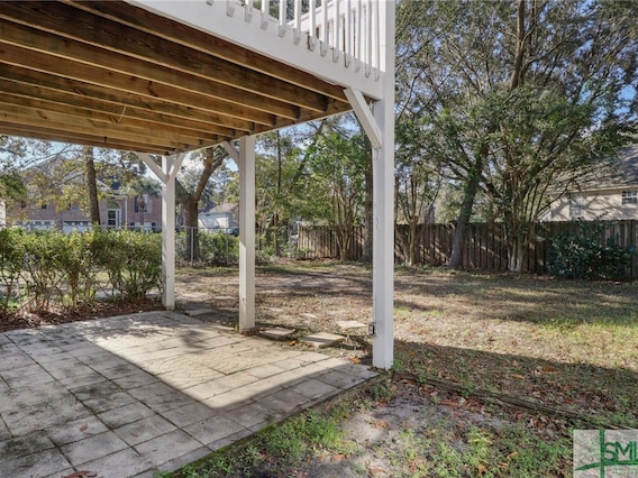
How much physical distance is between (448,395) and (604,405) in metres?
1.03

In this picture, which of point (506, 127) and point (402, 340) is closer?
point (402, 340)

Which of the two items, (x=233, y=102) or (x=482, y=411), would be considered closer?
(x=482, y=411)

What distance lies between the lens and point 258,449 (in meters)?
2.17

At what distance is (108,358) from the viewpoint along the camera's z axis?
3.71m

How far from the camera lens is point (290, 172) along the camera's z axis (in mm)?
15113

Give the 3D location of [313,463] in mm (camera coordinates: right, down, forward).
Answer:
(-26, 1198, 2041)

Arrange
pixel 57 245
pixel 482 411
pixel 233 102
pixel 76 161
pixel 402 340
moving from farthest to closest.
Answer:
1. pixel 76 161
2. pixel 57 245
3. pixel 402 340
4. pixel 233 102
5. pixel 482 411

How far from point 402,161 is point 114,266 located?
7540 mm

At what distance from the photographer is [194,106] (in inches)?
138

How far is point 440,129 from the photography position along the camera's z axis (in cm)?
946

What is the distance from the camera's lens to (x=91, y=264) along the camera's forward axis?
222 inches

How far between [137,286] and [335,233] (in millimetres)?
9488

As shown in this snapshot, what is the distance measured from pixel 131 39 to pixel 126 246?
13.6ft

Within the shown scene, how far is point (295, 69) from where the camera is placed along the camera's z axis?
3.01m

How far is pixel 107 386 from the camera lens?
303 centimetres

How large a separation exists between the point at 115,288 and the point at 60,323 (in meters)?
1.12

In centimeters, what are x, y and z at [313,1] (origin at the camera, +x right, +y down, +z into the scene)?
(-4, -174, 281)

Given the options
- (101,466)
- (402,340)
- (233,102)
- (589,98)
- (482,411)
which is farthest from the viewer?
(589,98)

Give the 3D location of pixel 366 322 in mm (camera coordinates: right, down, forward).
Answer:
(642, 1119, 5114)

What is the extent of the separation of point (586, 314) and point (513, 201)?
4.85 metres

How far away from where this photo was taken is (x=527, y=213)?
9803 millimetres

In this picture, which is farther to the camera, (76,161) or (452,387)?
(76,161)
